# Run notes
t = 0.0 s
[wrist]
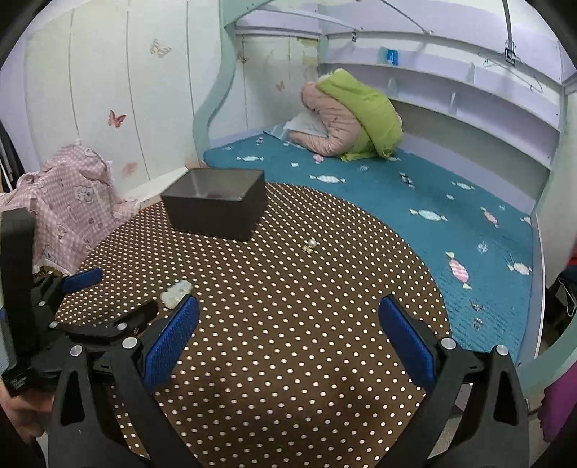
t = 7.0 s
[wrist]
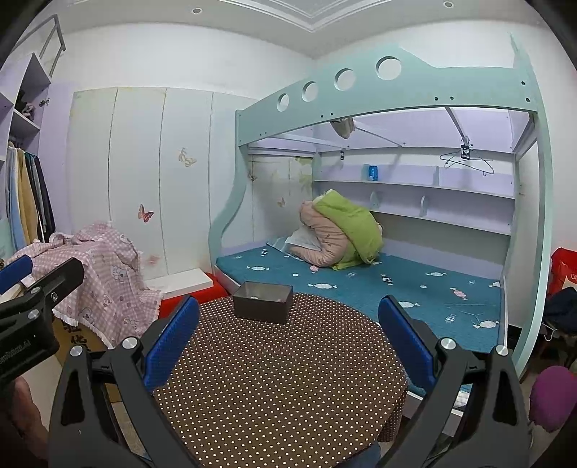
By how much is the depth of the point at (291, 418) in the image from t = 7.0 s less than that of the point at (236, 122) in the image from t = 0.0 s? 1.190 m.
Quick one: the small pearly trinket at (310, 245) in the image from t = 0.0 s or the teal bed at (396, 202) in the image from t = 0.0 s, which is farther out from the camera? The teal bed.
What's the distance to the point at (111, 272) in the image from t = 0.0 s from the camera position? 0.263 m.
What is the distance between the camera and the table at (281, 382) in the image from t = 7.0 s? 0.349 m.
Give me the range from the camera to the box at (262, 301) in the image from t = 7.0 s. 0.530 m.
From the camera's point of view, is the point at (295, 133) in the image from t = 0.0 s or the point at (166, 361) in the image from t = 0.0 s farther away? The point at (295, 133) in the image from t = 0.0 s.
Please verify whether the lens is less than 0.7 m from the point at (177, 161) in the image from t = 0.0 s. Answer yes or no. No.
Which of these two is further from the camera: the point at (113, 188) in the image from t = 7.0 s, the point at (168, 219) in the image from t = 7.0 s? The point at (168, 219) in the image from t = 7.0 s.
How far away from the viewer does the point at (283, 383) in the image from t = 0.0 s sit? 0.164 m.
